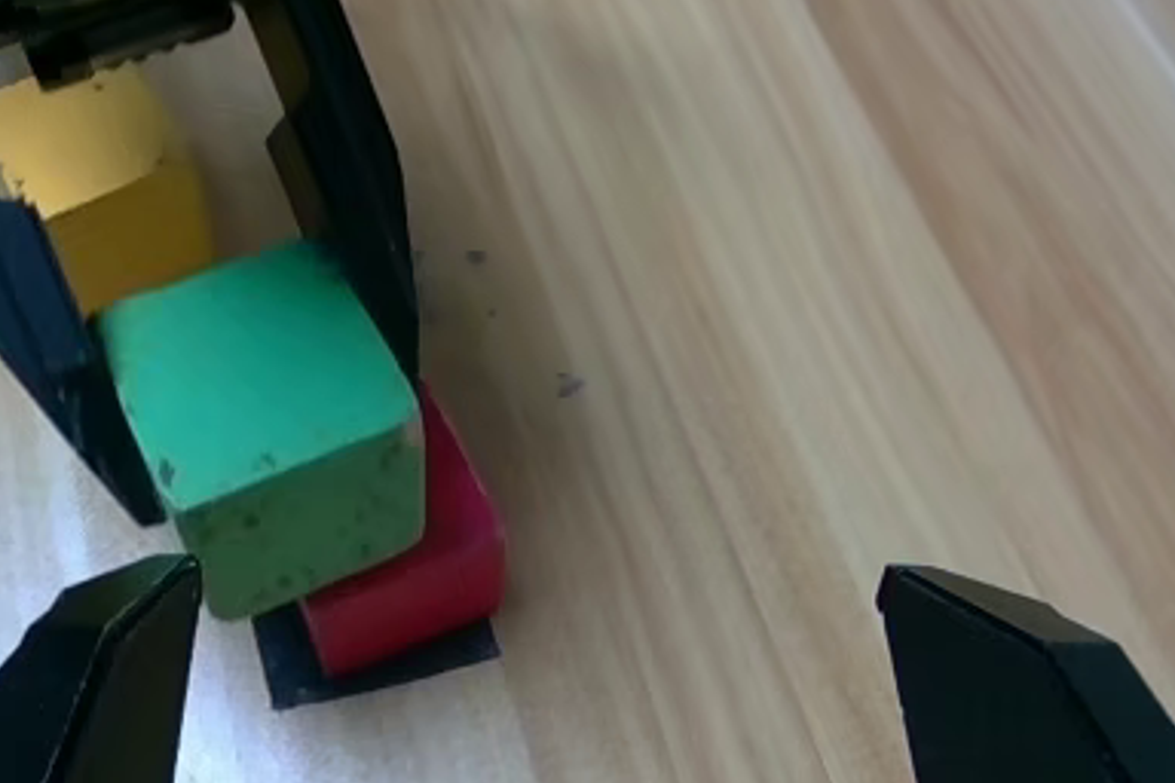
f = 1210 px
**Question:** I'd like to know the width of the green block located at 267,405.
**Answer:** Approx. 1.7 in.

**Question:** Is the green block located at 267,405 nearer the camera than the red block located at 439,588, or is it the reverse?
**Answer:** The green block.

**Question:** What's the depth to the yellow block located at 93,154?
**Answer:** Approx. 10.7 in.

